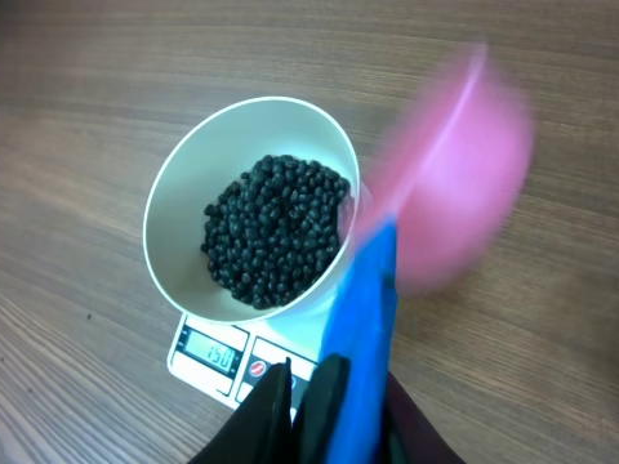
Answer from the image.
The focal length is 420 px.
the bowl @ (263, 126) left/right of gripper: left
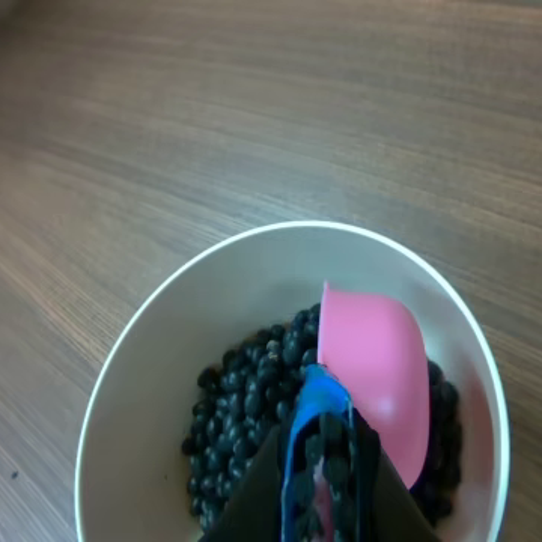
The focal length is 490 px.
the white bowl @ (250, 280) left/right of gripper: left
